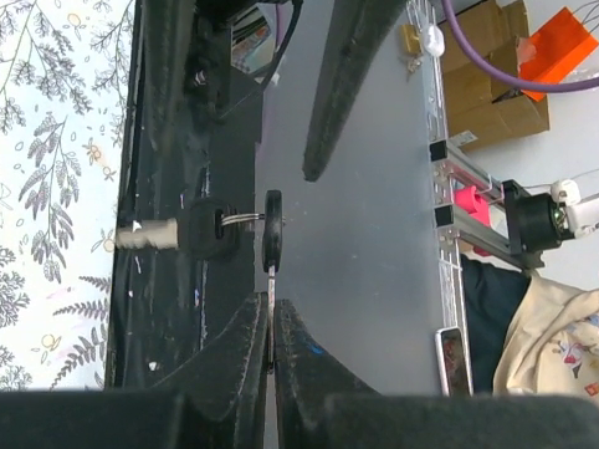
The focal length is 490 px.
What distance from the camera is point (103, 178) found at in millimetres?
328

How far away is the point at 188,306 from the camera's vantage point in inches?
14.21

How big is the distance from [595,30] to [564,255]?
3.243ft

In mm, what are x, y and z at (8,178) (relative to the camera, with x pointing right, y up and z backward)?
(-172, 27, -279)

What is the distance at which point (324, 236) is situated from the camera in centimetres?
51.3

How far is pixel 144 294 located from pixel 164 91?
0.236 metres

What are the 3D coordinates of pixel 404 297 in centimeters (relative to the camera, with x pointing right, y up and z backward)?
(13.3, -9.4, -62.4)

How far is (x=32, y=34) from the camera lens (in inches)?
12.21

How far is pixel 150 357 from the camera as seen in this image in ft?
1.076

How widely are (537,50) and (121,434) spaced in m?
2.199

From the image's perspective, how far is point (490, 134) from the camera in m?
2.129

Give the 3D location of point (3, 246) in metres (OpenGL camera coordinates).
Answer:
(-0.170, -0.013, -0.269)

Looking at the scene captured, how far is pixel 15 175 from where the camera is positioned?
0.283m

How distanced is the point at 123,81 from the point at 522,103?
190.1cm

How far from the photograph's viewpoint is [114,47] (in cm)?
35.7

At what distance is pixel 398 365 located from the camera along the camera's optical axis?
0.576 meters

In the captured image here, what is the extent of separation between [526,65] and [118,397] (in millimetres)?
2185

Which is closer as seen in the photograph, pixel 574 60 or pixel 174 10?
pixel 174 10

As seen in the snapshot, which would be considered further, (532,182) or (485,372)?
(532,182)

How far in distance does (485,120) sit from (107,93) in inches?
76.90

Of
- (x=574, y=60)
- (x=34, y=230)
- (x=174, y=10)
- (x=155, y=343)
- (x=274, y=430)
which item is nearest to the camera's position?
(x=174, y=10)

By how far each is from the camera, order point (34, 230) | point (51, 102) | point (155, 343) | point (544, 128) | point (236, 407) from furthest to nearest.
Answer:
point (544, 128) > point (155, 343) > point (51, 102) > point (34, 230) > point (236, 407)
